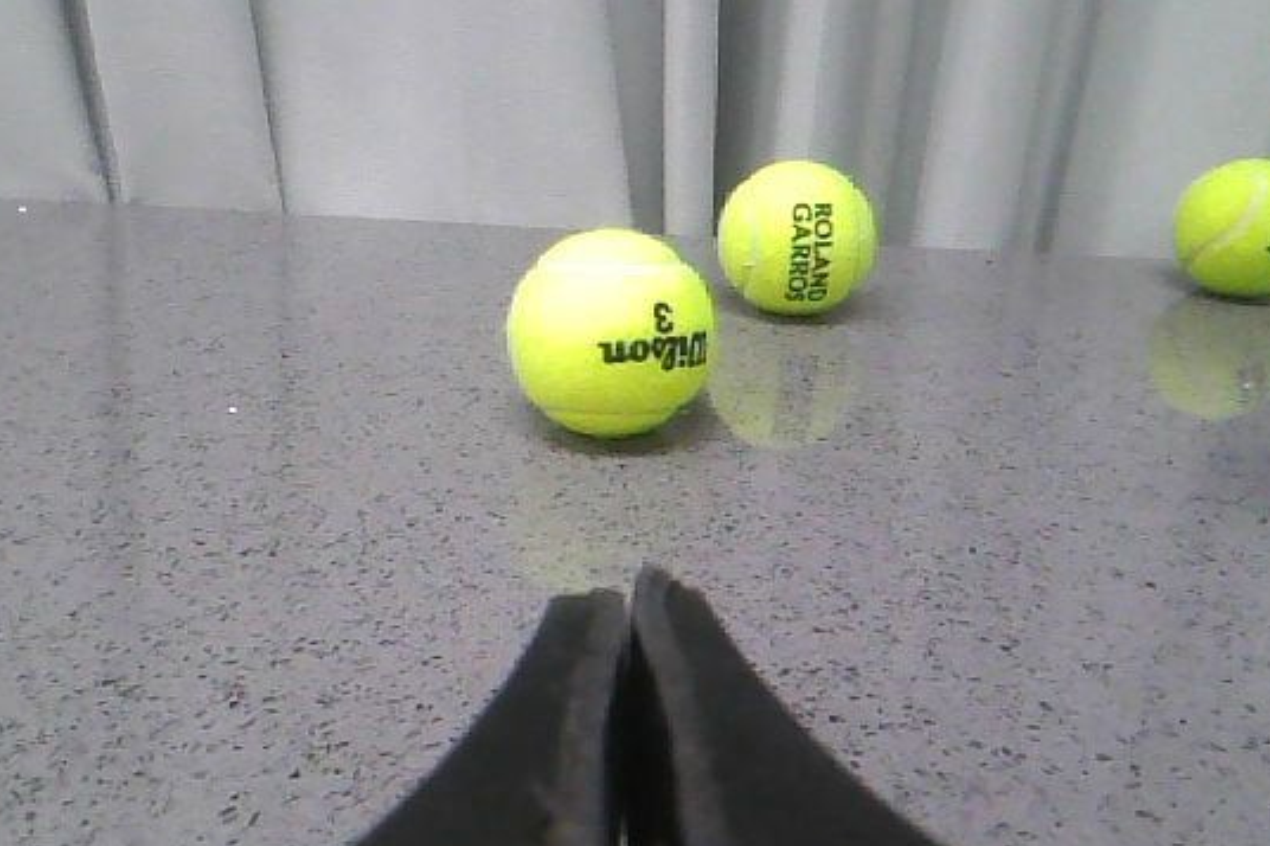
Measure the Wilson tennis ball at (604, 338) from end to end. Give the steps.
Actual size ≈ 6.5 cm
Edges: (538, 405), (682, 261)
Apparent size = √((682 - 538)² + (405 - 261)²) = 204 px
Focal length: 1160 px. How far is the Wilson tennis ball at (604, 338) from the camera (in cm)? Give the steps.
Depth = focal length × actual size / apparent size = 1160 × 6.5 / 204 = 37.0 cm
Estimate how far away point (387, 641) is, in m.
0.278
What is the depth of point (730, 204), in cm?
51.0
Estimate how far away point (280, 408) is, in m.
0.404
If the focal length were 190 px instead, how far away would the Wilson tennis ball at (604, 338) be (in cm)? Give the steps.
Depth = focal length × actual size / apparent size = 190 × 6.5 / 204 = 6.1 cm
